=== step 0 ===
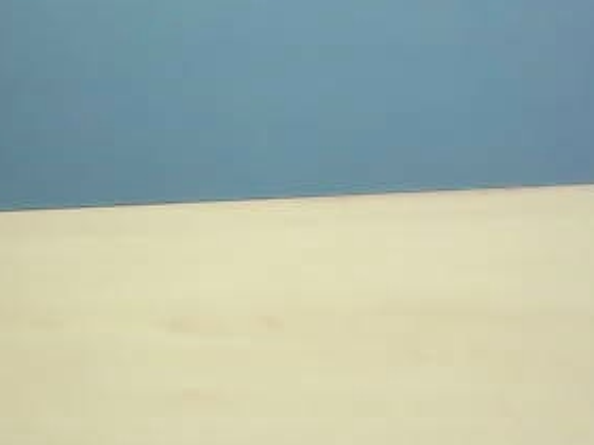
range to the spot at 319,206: 32.1 inches.
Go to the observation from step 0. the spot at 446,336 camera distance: 25.0 inches.
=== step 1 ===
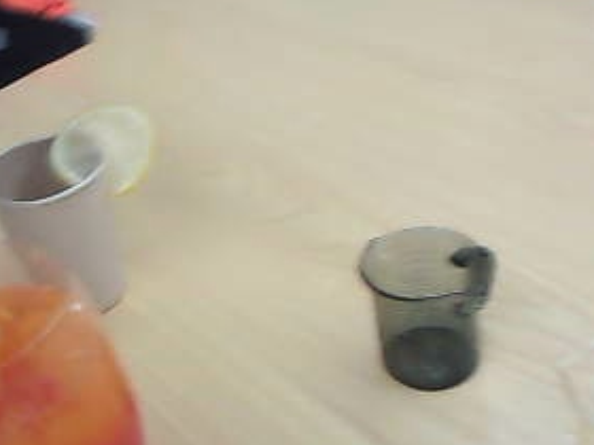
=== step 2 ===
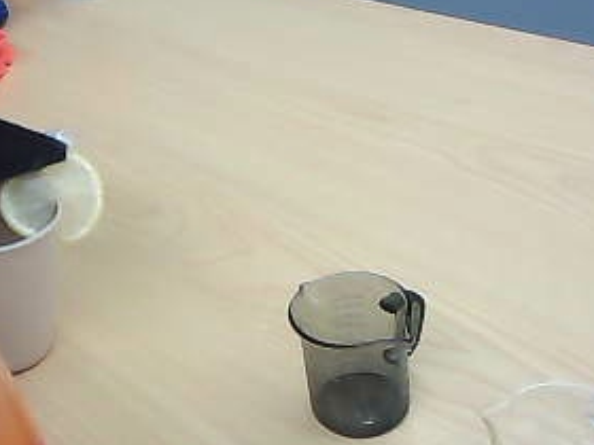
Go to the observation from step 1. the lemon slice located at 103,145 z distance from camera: 21.2 inches.
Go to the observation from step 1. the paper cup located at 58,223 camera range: 20.2 inches.
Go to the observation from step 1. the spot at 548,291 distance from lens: 20.9 inches.
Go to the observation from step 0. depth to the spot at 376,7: 66.4 inches.
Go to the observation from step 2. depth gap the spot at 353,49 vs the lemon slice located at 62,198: 13.3 inches.
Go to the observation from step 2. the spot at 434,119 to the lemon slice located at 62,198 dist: 12.7 inches.
